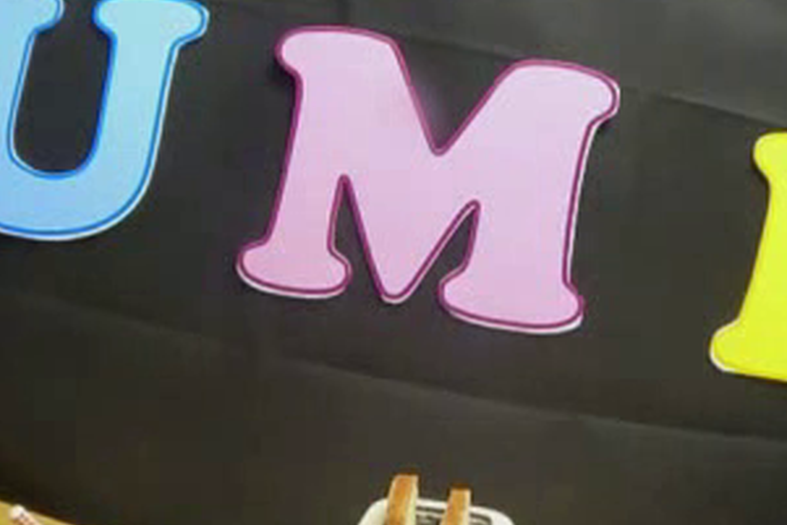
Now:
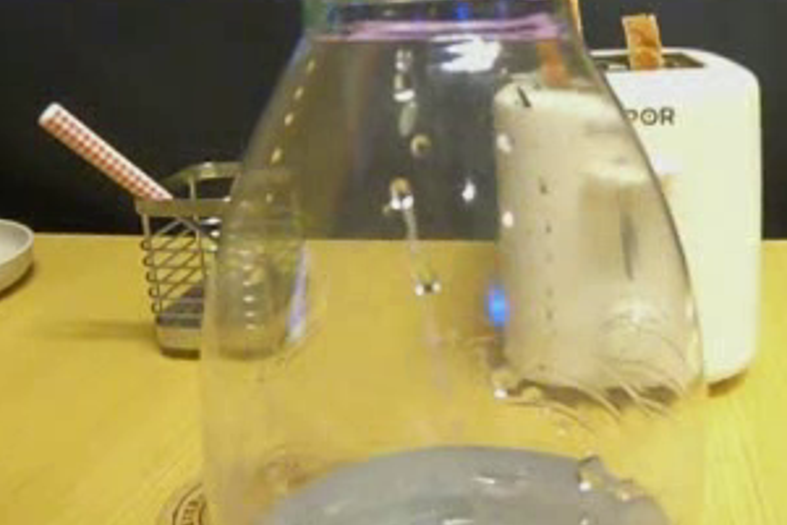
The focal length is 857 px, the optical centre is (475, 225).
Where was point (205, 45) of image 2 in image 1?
[124, 390]
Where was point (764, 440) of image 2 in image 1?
out of view
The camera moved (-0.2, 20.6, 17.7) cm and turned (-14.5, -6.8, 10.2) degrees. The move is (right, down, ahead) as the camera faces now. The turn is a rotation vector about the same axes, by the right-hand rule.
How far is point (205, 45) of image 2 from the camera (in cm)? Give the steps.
Match in image 1: (124, 390)
Lens distortion: too large to triangulate
Depth ≈ 71.7 cm
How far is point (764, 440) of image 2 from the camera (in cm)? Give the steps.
Match in image 1: out of view, so can't triangulate
Depth ≈ 33.5 cm
